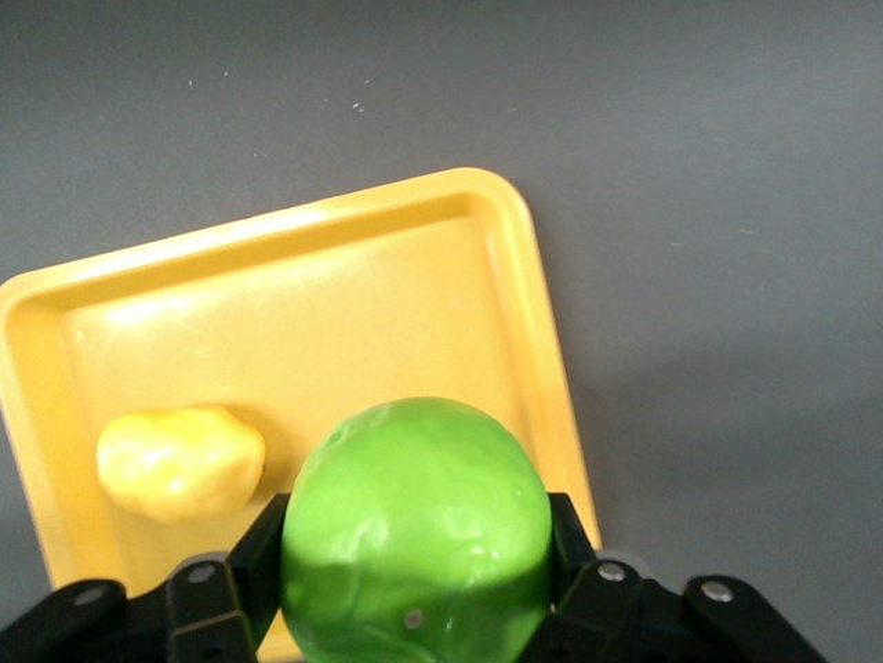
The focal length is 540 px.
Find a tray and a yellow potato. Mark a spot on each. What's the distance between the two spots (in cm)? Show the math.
Tray: pixel (311, 314), depth ~ 32.7 cm
Yellow potato: pixel (188, 463), depth ~ 28.0 cm
Gap in the image plane ~ 9.6 cm
Depth gap = 32.7 - 28.0 = 4.7 cm
Distance = sqrt(gap in the image plane**2 + depth gap**2) = sqrt(9.6**2 + 4.7**2) = 10.7 cm
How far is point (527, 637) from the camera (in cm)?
12.4
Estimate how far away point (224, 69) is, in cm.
32.1
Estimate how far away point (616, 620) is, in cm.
9.5
